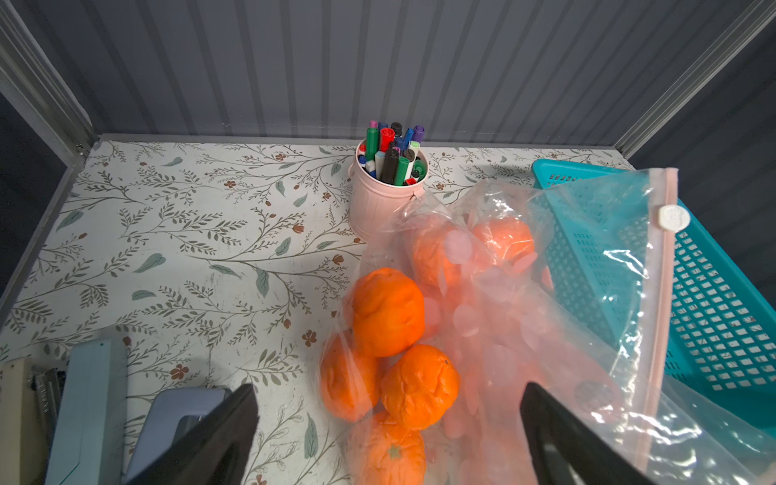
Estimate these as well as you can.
[request] Which side of the fingers is the white zip slider seen at (673, 218) on, and how far over? Tell me briefly.
[reply] It comes to 17.5 cm right.
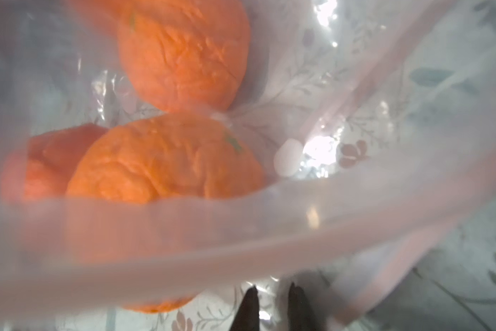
[request] Which side of the fingers is the pink zip strip seen at (385, 56) on, and how far over? Tell me briefly.
[reply] It comes to 4.3 cm right.
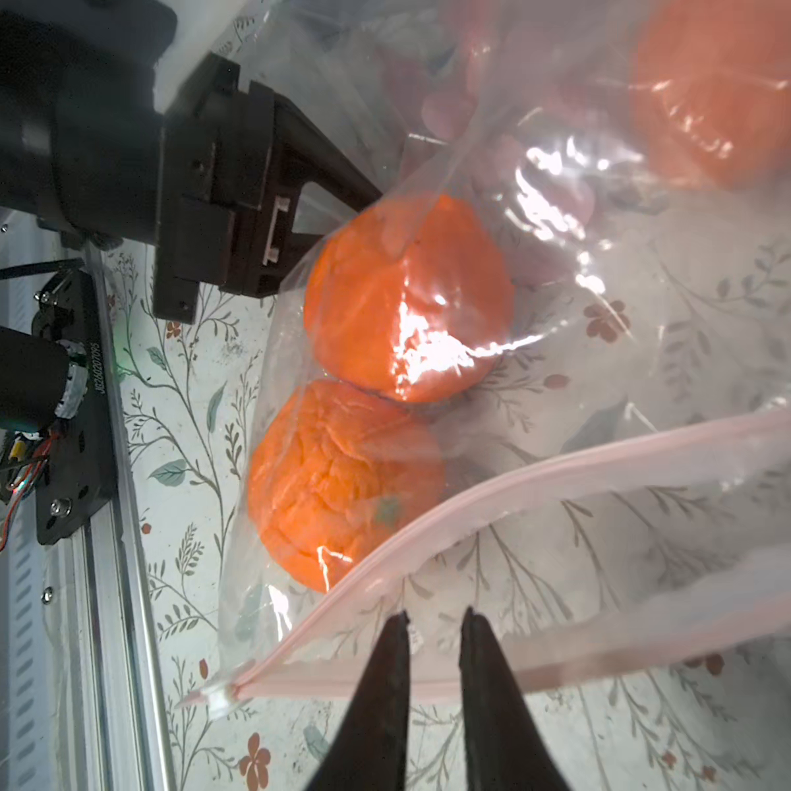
[request] Which side of the fingers is the zip-top bag seen at (716, 274) on, and how far over? Tell me briefly.
[reply] It comes to 9.6 cm right.
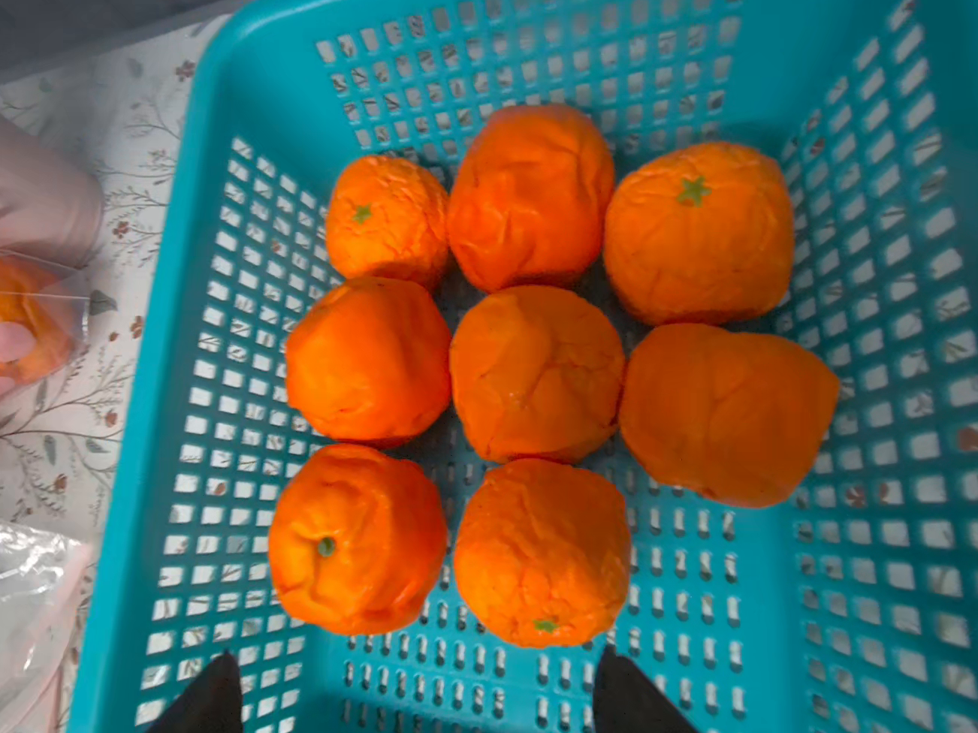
[request] Which side of the fingers is the teal basket seen at (943, 390) on, and how far over? Tell me briefly.
[reply] It comes to 13.2 cm right.
